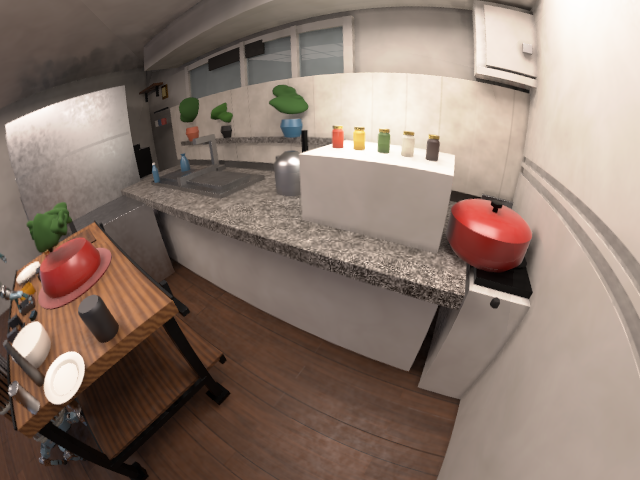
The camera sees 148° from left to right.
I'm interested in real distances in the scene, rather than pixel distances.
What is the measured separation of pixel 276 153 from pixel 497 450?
2.576m

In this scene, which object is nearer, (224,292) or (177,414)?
(177,414)

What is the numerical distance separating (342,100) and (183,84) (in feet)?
8.308

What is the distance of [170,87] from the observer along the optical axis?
2773mm

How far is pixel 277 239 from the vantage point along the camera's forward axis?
1.224 metres

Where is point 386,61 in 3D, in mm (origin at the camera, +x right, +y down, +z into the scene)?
(504, -1352, 1491)

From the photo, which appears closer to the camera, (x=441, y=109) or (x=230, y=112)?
(x=441, y=109)

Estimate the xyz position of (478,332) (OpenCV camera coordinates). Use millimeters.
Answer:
(759, 443, 960)

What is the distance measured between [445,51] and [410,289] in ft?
5.420

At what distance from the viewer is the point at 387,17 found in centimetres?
128.5

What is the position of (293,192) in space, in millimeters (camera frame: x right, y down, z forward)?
(-188, -336, 1726)

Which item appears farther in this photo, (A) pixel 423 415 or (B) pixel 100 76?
(B) pixel 100 76

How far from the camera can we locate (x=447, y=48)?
1.218 meters

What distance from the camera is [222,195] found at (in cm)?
176.6

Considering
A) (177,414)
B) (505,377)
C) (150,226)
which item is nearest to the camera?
(505,377)

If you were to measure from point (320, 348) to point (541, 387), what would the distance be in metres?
1.491

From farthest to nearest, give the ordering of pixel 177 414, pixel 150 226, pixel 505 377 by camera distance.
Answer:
pixel 150 226, pixel 177 414, pixel 505 377

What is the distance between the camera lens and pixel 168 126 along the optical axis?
3190mm

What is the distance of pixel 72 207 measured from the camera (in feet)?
6.029

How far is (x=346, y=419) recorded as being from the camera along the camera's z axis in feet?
4.052

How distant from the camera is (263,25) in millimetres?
1636

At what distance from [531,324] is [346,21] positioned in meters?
2.266

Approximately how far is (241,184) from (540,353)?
2139mm
